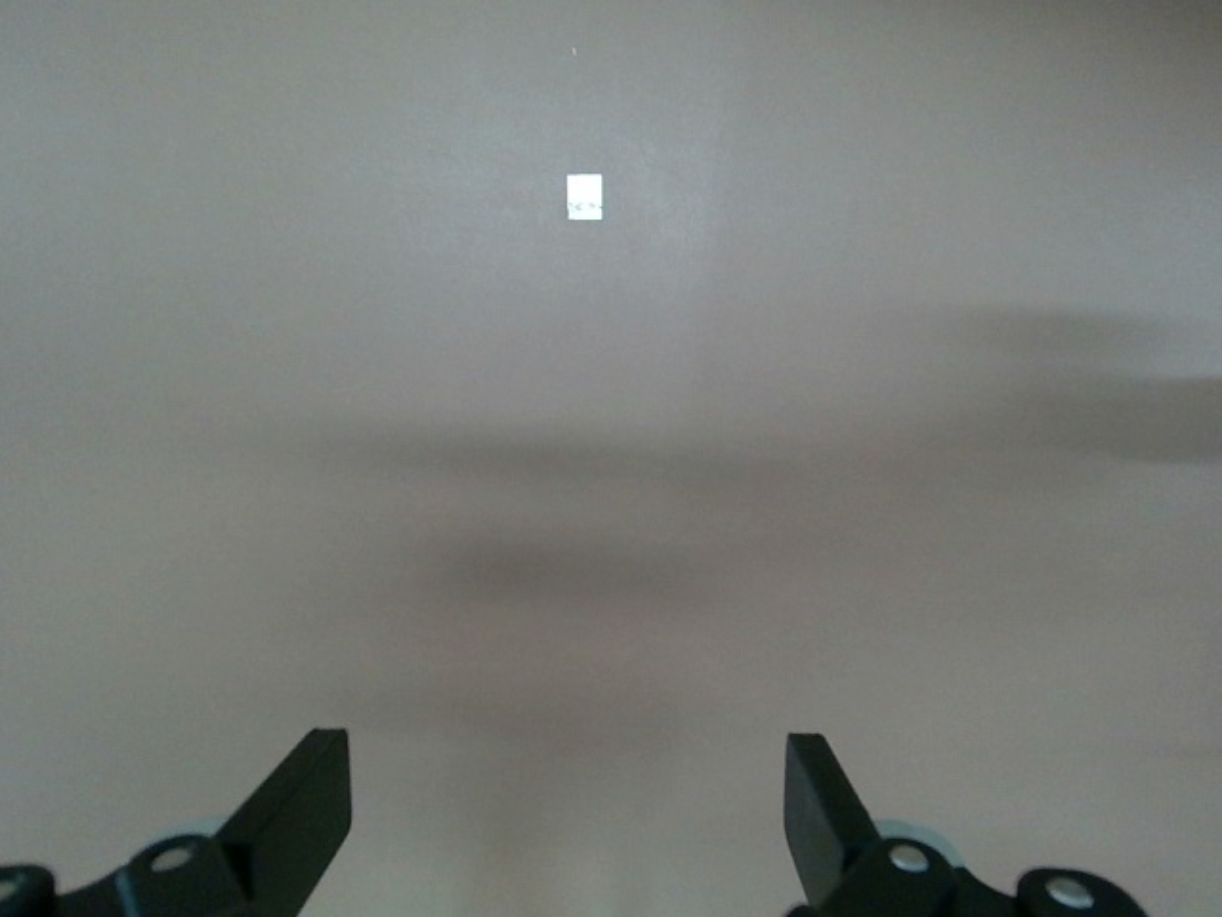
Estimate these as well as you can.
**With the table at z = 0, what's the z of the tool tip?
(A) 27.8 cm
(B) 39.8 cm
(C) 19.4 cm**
B

